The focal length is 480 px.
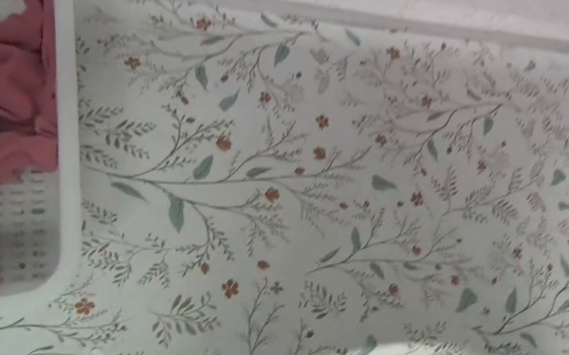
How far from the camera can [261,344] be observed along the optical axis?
0.47 m

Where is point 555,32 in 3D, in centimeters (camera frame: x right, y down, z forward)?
(41.6, -21.0, 68.8)

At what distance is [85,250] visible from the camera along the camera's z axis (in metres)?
0.49

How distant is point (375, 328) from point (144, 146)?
0.29 meters

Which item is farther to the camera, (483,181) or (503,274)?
(483,181)

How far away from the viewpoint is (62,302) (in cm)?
46.7

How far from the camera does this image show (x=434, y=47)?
638mm

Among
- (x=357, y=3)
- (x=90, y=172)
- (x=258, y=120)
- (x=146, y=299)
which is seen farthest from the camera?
(x=357, y=3)

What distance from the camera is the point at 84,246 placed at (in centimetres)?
48.8

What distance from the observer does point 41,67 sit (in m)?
0.49

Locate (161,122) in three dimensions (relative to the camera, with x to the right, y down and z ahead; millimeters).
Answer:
(-122, -51, 548)

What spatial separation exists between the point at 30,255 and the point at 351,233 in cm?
29.7

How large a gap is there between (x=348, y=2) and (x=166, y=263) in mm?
388

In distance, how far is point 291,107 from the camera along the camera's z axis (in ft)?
1.88

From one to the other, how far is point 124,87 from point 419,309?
0.38m

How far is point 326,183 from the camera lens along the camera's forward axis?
0.54 metres

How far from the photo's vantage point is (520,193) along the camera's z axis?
56.7 cm

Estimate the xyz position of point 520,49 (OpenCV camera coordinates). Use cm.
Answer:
(34.2, -17.5, 65.9)

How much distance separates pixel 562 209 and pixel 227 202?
417mm

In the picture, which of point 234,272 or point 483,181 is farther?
point 483,181

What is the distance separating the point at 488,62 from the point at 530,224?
0.743 feet

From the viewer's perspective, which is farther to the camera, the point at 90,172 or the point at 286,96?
the point at 286,96

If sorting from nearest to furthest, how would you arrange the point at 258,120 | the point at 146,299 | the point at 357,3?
the point at 146,299 < the point at 258,120 < the point at 357,3
